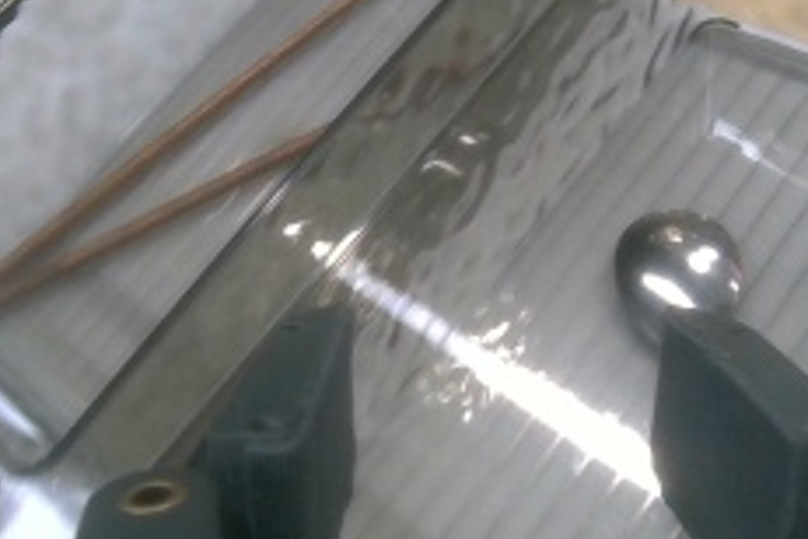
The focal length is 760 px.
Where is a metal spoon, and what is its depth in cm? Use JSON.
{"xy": [680, 264], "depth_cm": 23.2}
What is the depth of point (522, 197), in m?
0.254
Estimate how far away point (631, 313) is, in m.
0.234
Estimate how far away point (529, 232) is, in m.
0.258
